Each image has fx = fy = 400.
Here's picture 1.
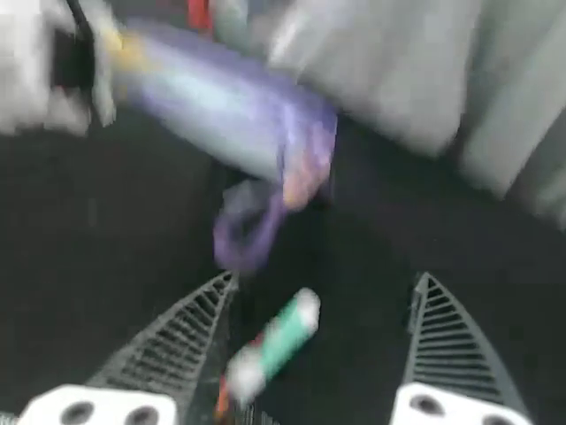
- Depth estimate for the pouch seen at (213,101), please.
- 21.3 cm
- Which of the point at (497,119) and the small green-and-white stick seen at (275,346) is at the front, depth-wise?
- The small green-and-white stick seen at (275,346)
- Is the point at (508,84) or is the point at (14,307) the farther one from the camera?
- The point at (508,84)
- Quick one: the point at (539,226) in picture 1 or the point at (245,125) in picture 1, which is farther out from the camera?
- The point at (539,226) in picture 1
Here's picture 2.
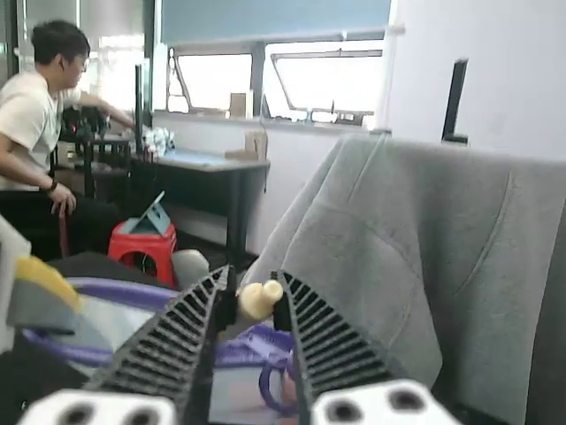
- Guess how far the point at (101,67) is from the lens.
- 325.7 cm
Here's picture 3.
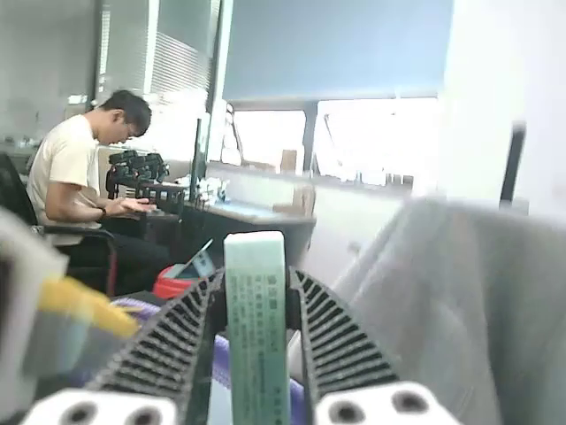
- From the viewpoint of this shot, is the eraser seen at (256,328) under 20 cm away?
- Yes
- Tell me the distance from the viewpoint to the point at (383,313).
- 45.2 cm
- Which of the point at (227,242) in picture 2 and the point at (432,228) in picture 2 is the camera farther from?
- The point at (227,242) in picture 2
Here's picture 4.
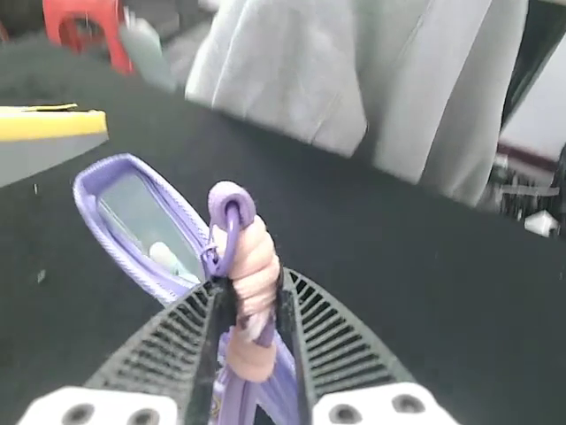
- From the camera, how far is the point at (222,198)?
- 11.9 cm
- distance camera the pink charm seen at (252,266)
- 12.5 cm
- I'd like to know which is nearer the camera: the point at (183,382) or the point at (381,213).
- The point at (183,382)
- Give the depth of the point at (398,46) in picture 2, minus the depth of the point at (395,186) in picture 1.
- 173.4 cm
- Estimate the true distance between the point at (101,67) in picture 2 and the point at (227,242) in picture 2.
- 180.6 cm
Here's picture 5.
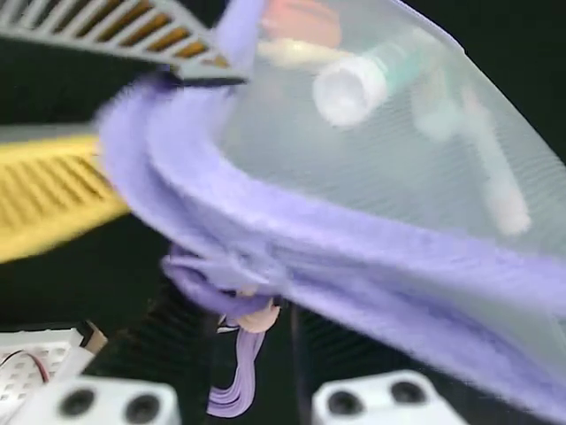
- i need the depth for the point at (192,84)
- 10.2 cm
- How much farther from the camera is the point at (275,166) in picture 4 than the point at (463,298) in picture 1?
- 14.4 cm
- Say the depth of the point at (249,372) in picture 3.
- 12.3 cm
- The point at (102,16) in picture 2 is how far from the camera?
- 316.8 cm
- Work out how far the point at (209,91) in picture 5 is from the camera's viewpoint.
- 10.3 cm
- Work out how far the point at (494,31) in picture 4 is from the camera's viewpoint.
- 62.6 cm
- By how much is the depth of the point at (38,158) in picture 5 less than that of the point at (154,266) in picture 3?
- 190.3 cm
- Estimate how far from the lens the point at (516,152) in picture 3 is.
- 150.0 cm
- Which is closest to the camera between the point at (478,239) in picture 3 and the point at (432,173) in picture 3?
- The point at (478,239) in picture 3
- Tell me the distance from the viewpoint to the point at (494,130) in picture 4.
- 80.0 cm
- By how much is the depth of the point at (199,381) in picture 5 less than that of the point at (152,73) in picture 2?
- 321.4 cm
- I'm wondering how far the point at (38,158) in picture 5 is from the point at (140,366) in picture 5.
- 4.9 cm
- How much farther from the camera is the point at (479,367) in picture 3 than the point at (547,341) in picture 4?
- 11.3 cm
